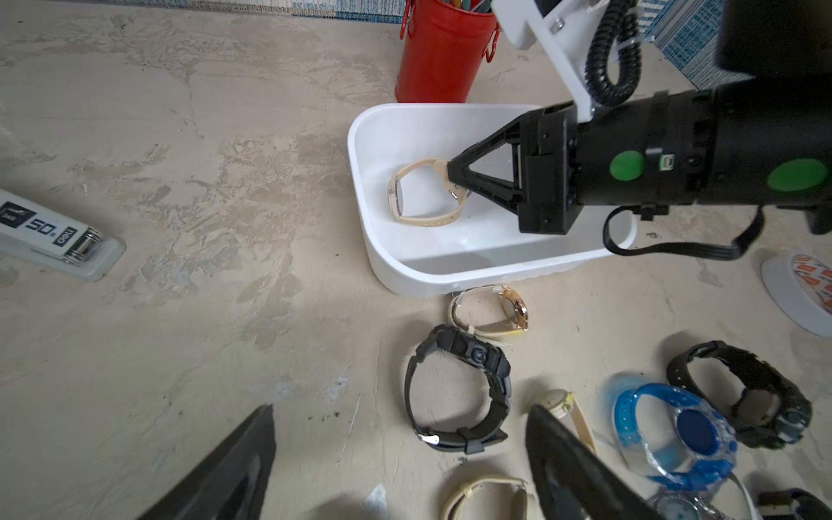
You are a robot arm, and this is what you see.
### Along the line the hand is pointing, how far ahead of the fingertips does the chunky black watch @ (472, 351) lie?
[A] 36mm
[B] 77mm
B

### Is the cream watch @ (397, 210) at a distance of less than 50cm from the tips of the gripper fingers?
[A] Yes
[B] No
A

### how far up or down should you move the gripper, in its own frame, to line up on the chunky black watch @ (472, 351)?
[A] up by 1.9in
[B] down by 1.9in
B

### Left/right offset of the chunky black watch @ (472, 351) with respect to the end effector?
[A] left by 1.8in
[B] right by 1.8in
B

